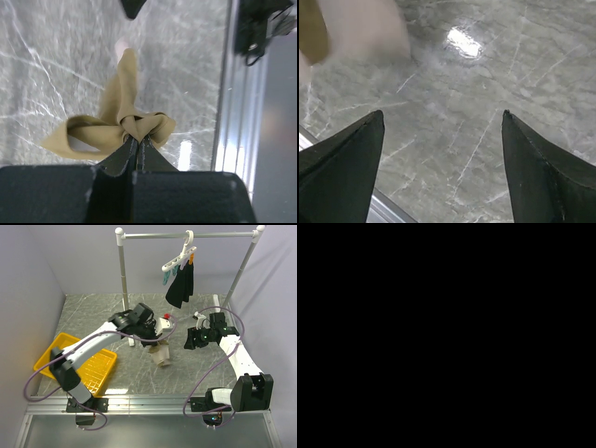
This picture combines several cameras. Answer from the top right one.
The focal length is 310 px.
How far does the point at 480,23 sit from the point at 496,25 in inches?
0.55

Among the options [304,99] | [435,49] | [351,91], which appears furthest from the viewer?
[304,99]

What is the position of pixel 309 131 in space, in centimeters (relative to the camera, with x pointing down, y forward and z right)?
(2.4, 38.8, -16.9)

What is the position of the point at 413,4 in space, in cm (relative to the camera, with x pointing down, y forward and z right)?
(-9.8, 27.9, -3.1)

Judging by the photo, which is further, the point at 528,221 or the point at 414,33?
the point at 414,33

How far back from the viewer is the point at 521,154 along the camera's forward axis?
0.349ft

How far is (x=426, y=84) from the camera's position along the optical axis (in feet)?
0.982

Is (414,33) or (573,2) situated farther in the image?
(414,33)

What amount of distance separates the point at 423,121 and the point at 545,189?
24.0 cm

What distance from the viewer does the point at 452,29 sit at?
0.271 m

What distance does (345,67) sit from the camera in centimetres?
33.3

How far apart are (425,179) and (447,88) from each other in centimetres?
10.3

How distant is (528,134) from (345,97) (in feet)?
0.897

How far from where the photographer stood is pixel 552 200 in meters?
0.074

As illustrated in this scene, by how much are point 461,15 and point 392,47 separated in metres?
0.078

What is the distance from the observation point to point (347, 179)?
103 mm

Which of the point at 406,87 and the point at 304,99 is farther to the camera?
the point at 304,99

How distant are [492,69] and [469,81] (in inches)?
0.94

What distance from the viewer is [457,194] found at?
325mm

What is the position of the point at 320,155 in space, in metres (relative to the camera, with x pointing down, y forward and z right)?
(0.013, 0.094, -0.037)

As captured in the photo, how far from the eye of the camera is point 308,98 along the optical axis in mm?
371

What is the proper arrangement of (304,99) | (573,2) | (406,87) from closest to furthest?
(573,2), (406,87), (304,99)

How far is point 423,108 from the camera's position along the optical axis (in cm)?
30.9
